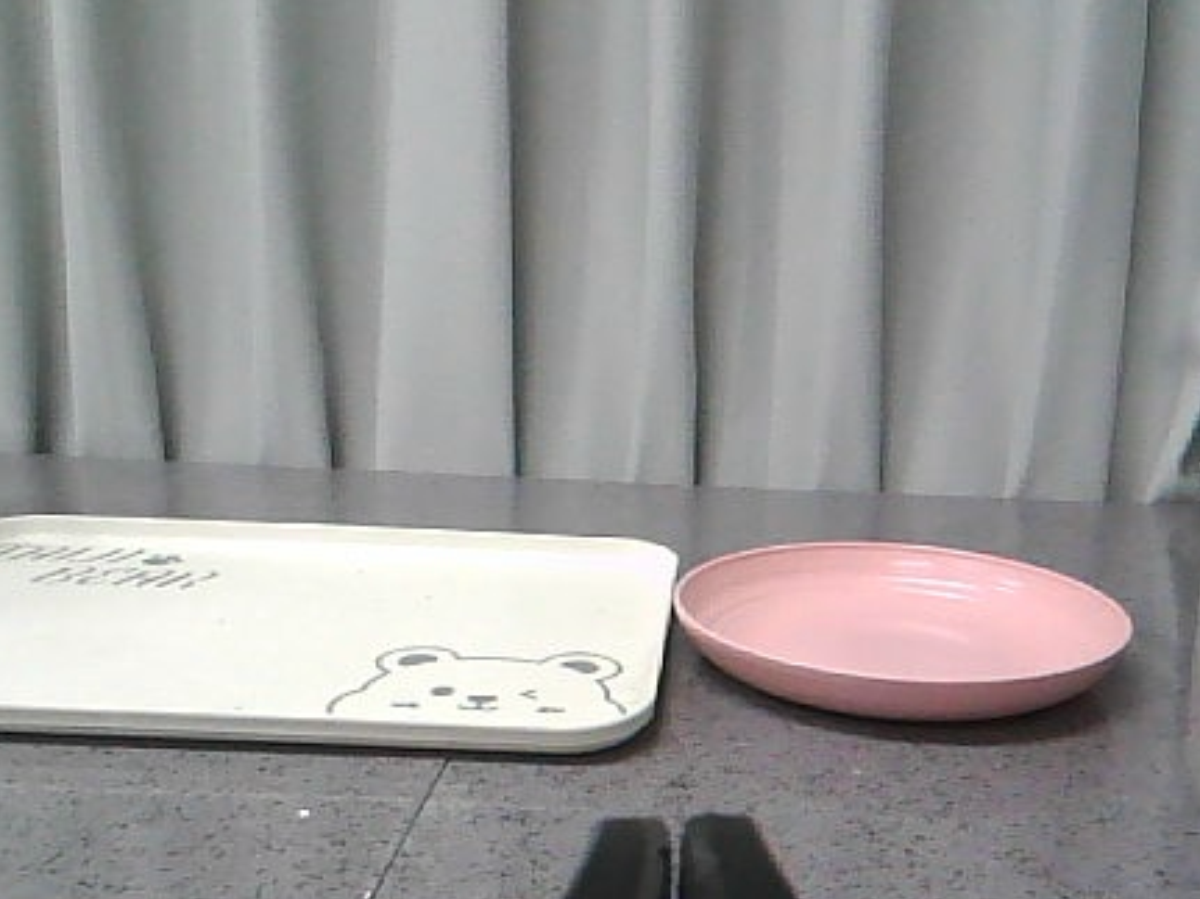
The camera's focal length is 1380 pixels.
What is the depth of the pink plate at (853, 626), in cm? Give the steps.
True size ≈ 18.8 cm
Edges: (679, 612), (1120, 649)
Size in pixels = sqrt((1120 - 679)^2 + (649 - 612)^2) = 443 px
Depth = focal length * true size / size in pixels = 1380 * 18.8 / 443 = 58.6 cm
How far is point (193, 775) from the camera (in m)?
0.490
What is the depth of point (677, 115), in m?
0.894
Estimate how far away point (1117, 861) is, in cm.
44.9
